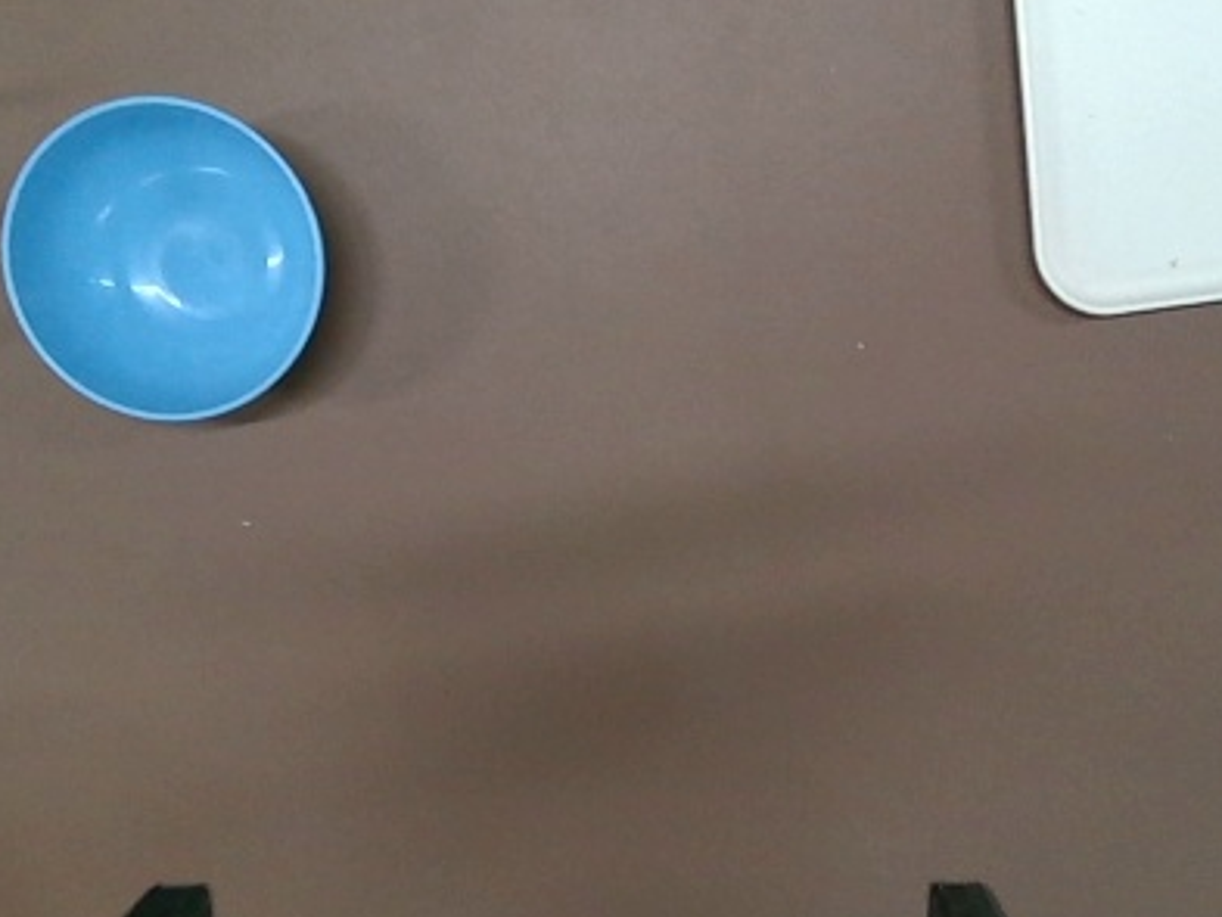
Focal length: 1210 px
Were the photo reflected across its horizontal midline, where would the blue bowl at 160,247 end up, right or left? Left.
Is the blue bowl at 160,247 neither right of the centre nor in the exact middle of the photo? Yes.
